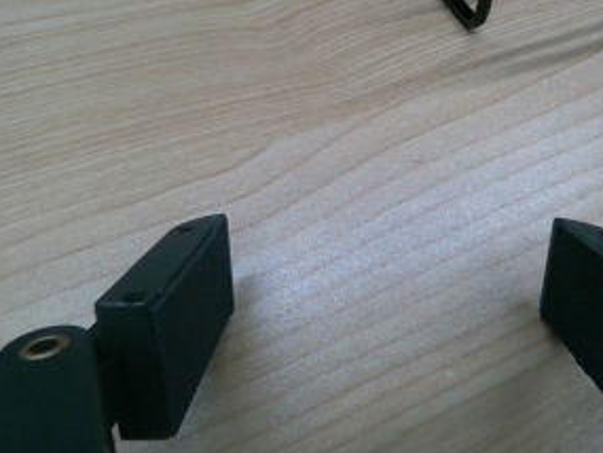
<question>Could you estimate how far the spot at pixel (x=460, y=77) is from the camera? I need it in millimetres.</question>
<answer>137 mm</answer>
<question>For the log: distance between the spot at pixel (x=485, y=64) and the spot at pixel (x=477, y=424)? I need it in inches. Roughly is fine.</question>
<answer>4 in</answer>
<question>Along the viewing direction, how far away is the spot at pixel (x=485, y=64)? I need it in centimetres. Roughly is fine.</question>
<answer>14 cm</answer>
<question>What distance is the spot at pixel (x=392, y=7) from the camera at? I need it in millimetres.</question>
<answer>154 mm</answer>
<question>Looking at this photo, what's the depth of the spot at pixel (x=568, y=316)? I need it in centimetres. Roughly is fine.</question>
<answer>8 cm</answer>
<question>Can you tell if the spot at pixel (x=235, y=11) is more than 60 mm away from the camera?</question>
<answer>yes</answer>
